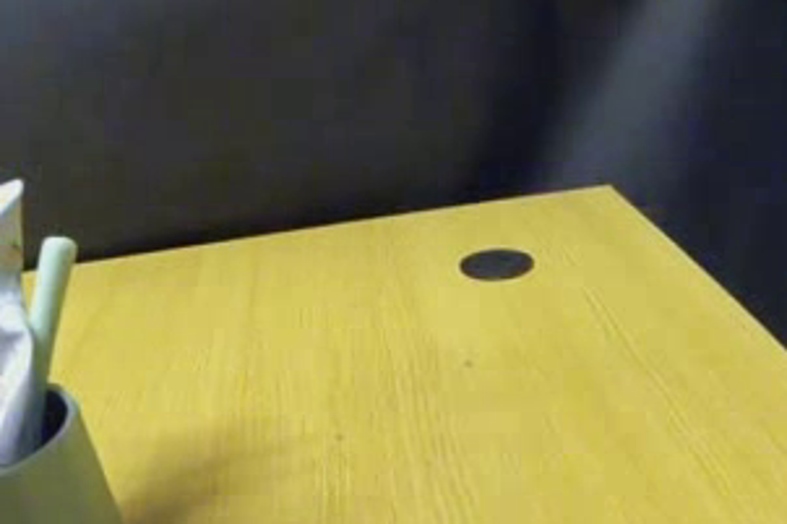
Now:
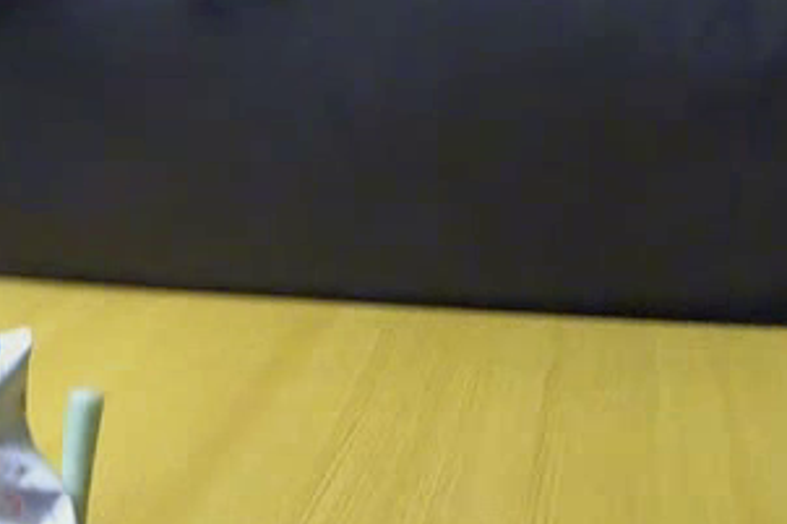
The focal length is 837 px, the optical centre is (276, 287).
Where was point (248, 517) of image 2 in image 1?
out of view
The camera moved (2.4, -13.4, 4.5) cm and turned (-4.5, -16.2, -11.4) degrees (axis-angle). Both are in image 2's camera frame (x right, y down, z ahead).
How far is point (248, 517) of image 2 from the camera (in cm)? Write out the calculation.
In image 1: out of view, so can't triangulate
Depth by eye: about 50.2 cm
